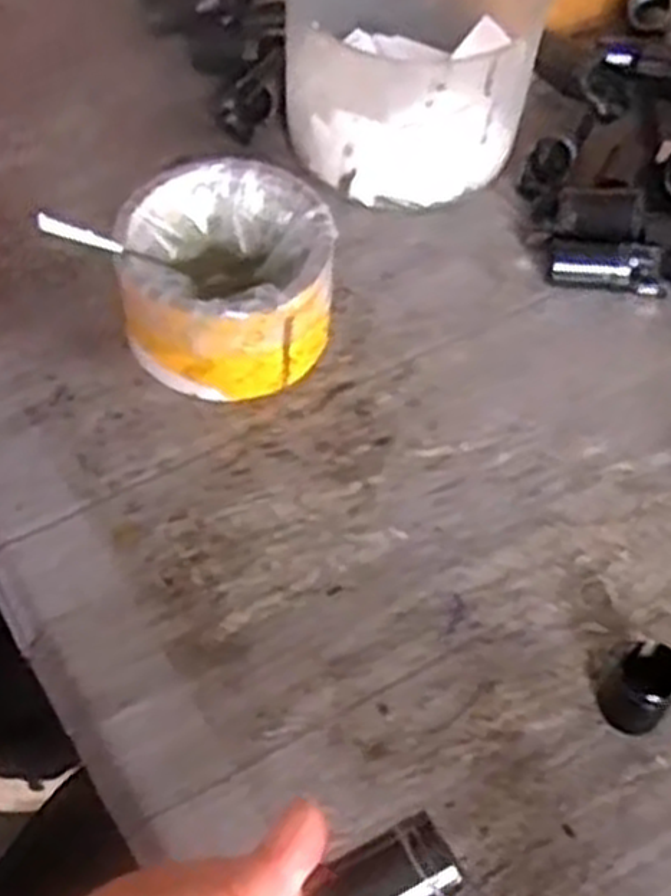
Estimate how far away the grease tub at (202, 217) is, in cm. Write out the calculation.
Edges: (224, 158), (224, 404)
Real span ~ 10.0 cm
Span in pixels = 404 - 158 = 246 px
Focal length ~ 1100 px
Distance = focal length * real span / span in pixels = 1100 * 10.0 / 246 = 44.7 cm
